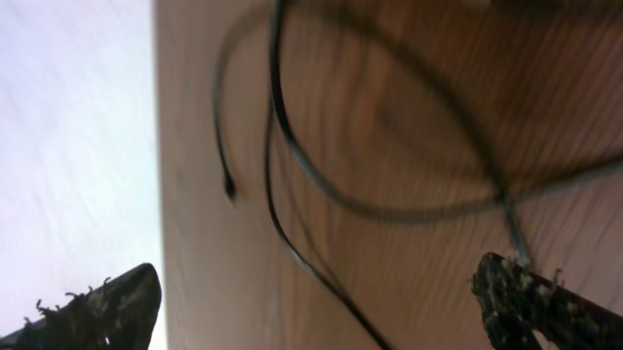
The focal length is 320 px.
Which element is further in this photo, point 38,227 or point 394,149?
point 38,227

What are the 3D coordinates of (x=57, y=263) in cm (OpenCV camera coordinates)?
(-37.6, 13.6, 46.9)

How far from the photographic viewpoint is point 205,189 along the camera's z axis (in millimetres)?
383

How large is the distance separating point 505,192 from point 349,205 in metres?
0.10

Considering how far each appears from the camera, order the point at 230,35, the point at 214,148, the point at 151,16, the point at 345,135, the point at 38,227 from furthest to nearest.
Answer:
the point at 38,227 → the point at 151,16 → the point at 214,148 → the point at 230,35 → the point at 345,135

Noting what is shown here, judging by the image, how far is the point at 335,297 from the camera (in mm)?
255

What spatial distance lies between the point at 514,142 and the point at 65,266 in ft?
1.96

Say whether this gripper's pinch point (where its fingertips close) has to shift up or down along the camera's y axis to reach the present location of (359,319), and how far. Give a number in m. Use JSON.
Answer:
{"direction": "down", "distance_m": 0.076}

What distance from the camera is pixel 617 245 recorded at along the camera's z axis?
12.3 centimetres

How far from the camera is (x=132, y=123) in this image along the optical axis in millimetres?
431

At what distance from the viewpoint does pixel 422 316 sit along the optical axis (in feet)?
0.65

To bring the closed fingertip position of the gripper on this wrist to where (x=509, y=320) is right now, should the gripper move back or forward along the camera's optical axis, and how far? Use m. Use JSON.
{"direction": "back", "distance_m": 0.021}

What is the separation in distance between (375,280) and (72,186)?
0.42m

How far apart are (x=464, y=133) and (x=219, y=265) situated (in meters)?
0.35

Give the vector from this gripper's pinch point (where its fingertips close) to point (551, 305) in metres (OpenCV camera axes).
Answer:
(0.052, -0.006, -0.028)

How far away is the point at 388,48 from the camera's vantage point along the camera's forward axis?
172 mm

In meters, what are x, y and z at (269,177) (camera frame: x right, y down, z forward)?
(-0.035, 0.003, 0.282)

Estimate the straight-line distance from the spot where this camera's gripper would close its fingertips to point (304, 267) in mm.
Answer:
187

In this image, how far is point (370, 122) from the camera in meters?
0.19

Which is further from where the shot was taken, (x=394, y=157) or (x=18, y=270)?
(x=18, y=270)

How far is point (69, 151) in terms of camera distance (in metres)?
0.40

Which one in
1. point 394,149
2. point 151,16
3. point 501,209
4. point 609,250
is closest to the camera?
point 609,250

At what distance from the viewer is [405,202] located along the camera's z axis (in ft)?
0.62

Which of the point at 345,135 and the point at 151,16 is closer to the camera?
the point at 345,135

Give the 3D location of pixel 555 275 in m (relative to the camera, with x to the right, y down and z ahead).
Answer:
(0.111, 0.046, 0.140)

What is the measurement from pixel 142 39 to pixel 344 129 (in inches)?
12.53

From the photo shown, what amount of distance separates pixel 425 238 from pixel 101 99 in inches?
16.06
